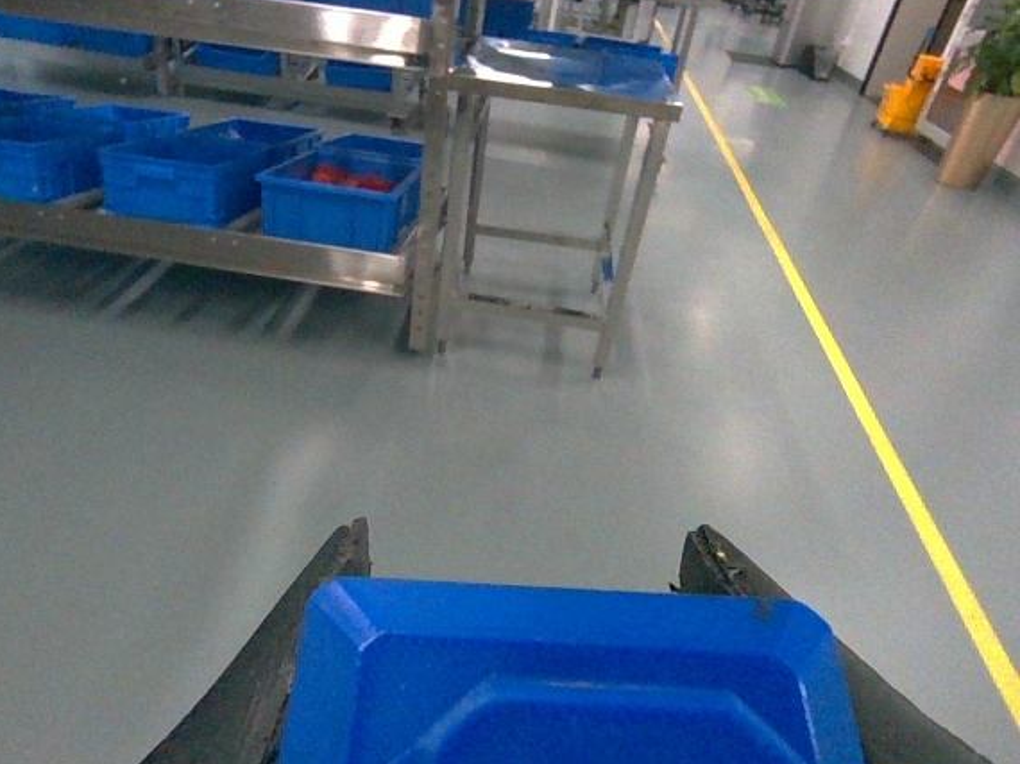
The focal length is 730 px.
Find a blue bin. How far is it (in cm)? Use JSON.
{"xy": [444, 695], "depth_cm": 6.0}
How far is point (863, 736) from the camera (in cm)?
6.1
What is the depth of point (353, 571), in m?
0.07
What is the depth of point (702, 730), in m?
0.06
